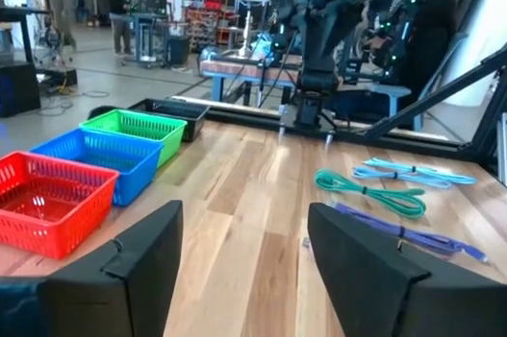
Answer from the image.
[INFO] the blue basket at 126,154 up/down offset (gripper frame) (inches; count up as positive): -3.6
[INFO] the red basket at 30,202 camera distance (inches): 15.7
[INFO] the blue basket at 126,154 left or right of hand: left
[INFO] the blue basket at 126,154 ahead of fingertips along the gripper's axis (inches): 14.6
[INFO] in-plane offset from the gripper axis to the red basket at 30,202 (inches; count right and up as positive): [-10.0, -4.8]
